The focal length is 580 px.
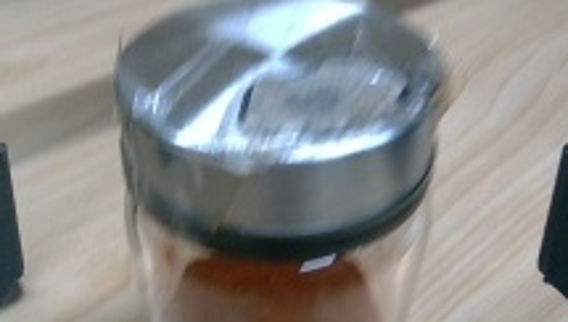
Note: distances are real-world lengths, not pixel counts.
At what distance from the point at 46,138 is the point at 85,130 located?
0.023 m

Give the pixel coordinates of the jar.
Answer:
(281, 230)

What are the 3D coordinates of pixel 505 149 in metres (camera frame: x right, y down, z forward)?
(0.120, -0.006, 0.325)

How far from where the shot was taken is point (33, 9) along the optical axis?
477 millimetres

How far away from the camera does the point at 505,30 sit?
0.442 m

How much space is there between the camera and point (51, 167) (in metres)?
0.310

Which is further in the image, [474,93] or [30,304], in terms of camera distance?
[474,93]

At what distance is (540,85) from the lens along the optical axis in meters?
0.380

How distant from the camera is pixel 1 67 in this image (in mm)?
397

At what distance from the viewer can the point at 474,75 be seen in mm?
389

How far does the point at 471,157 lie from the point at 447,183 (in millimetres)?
28

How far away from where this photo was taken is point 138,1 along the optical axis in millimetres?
490

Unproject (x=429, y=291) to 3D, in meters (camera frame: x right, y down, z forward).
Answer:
(0.060, 0.055, 0.246)

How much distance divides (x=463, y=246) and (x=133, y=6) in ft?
1.130

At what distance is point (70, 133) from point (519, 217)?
0.249 metres

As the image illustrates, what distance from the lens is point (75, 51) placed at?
41.7 centimetres
